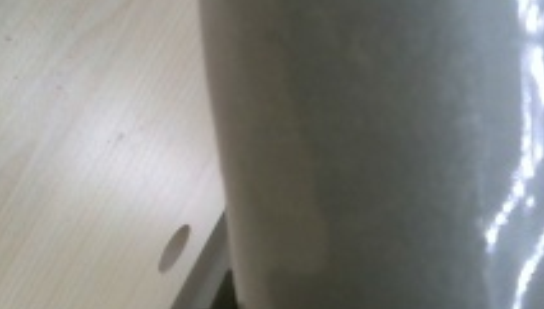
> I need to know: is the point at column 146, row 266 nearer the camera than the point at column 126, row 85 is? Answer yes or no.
No
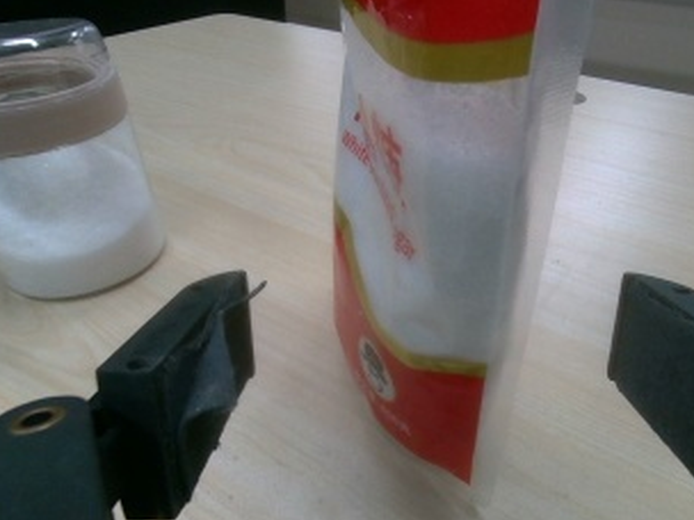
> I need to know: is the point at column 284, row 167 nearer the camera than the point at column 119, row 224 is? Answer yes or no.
No
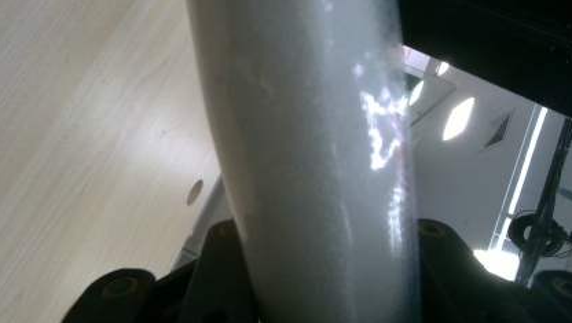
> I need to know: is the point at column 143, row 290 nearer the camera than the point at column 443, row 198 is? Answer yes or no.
Yes
